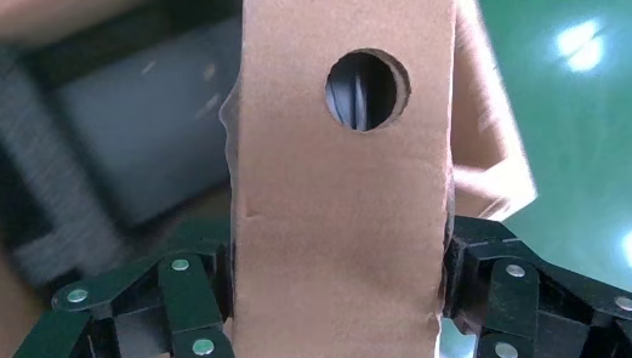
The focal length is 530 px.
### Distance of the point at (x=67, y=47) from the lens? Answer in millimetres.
Maybe 522 mm.

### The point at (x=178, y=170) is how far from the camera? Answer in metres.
Approximately 0.578 m.

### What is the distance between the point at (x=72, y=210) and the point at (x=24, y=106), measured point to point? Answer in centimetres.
9.6 cm

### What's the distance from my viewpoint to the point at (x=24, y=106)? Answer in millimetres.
Estimated at 431 mm.

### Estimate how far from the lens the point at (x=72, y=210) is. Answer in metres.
0.457 m from the camera.

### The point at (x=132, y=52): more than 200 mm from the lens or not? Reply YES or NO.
YES.

